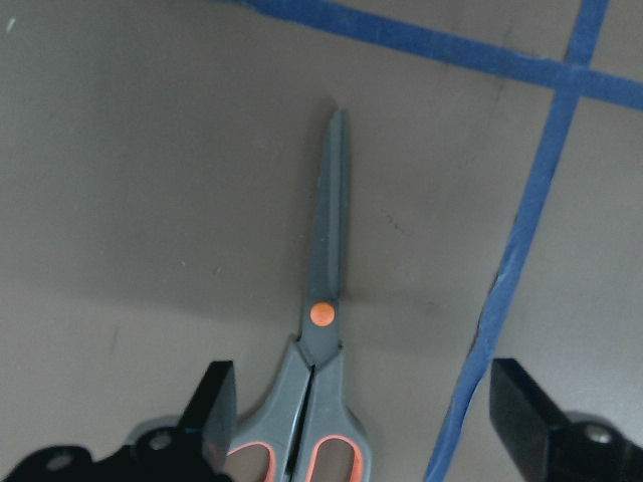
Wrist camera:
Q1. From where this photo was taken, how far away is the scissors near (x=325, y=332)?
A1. 181 mm

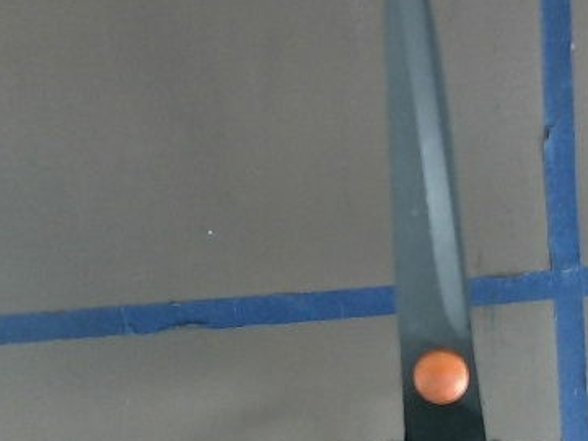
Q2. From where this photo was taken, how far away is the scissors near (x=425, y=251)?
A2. 141 mm

